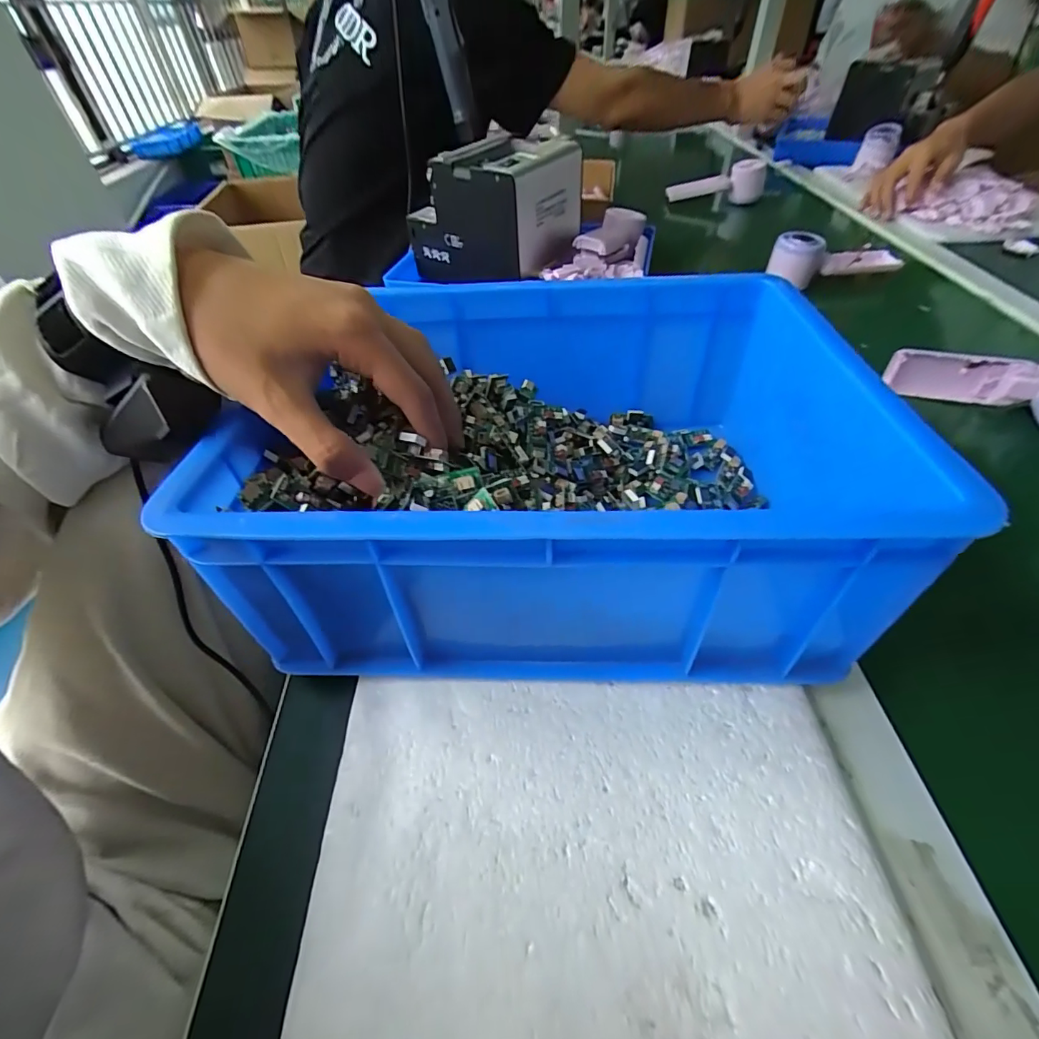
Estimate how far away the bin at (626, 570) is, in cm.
31.0
